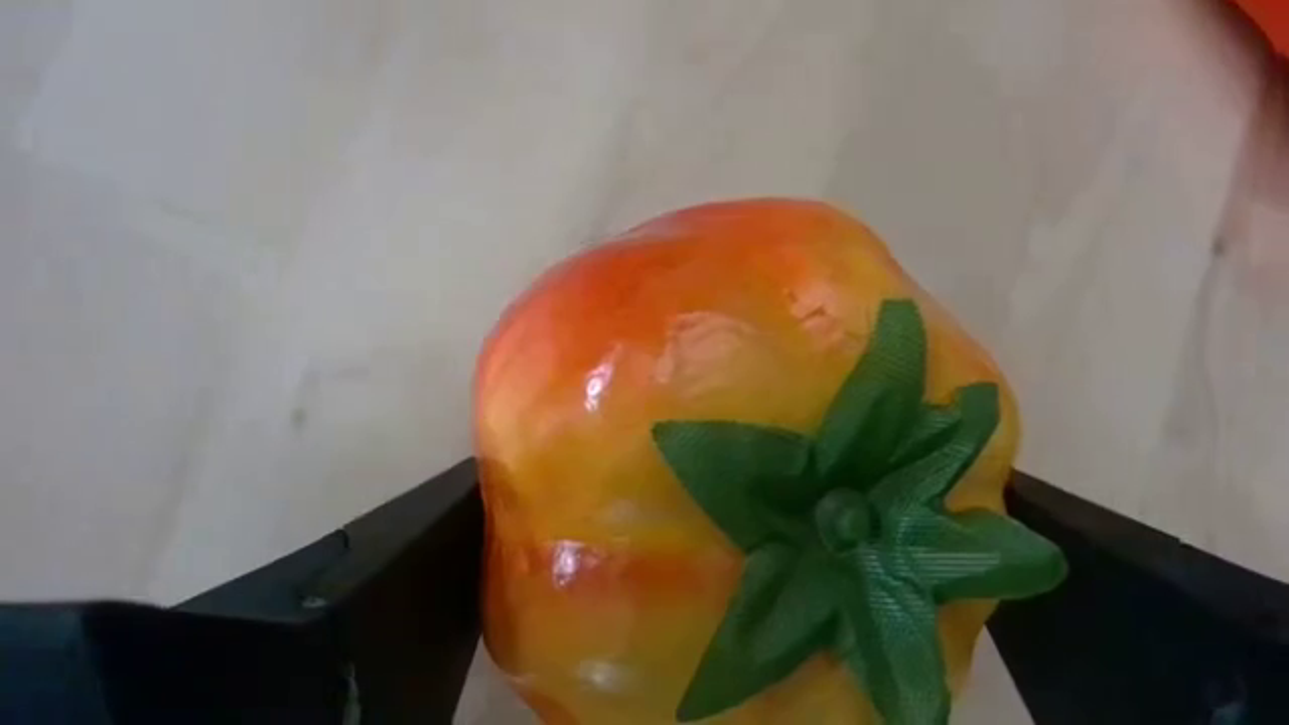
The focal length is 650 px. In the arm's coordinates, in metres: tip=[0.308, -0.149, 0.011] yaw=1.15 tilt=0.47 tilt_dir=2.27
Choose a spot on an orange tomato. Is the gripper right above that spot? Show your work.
Orange tomato: pixel (699, 323)
Spot straight below the gripper: (710, 482)
Offset right in the picture ≈ -0.012 m
Offset up in the picture ≈ 0.021 m
Picture right, in the arm's axes = (cos(yaw), sin(yaw)) = (cos(1.15), sin(1.15)) = (0.408, 0.913)
Picture up, in the arm's axes = (-sin(yaw), cos(yaw)) = (-0.913, 0.408)
Move = offset right × picture right + offset up × picture up = -0.012 × (0.408, 0.913) + 0.021 × (-0.913, 0.408) = (-0.024, -0.002) m
Target = tip + move = (0.308, -0.149) + (-0.024, -0.002) = (0.284, -0.151) m
Distance to move = √((-0.024)² + (-0.002)²) = 0.024 m
Lined up (within 0.02 m)? 0.024 ≥ 0.02, so no
